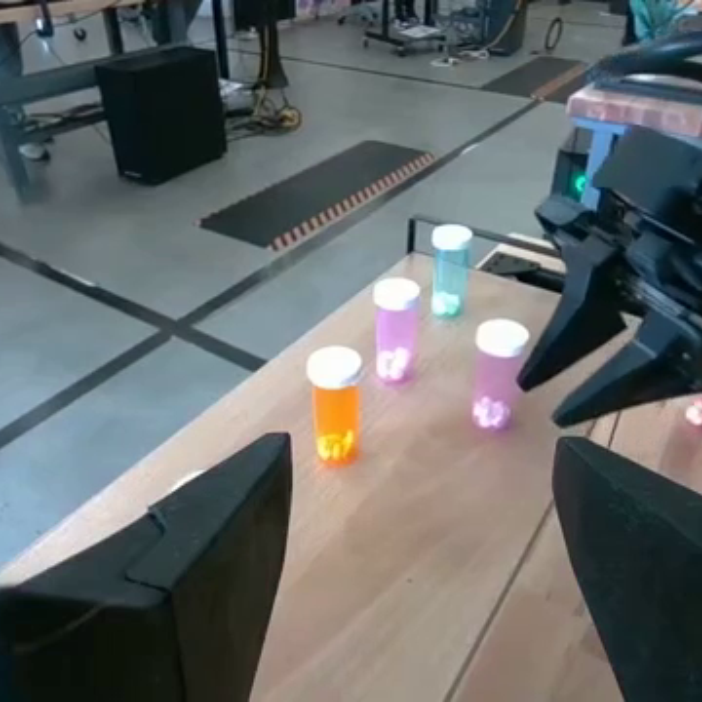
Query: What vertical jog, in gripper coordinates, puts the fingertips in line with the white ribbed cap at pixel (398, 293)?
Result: Down by 35 mm
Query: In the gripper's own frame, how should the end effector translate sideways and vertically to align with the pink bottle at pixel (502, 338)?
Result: Right by 53 mm, down by 47 mm
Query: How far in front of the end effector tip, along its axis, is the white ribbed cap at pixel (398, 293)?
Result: Around 257 mm
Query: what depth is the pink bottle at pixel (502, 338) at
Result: Around 325 mm
